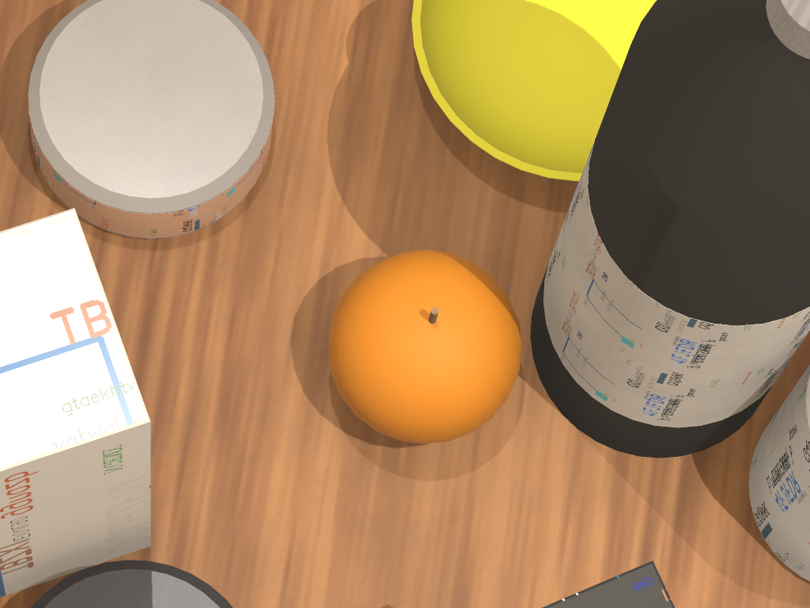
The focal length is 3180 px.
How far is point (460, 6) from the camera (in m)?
1.143
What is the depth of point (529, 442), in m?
1.105
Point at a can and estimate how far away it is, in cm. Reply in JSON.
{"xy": [151, 114], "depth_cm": 109.4}
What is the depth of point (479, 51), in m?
1.143
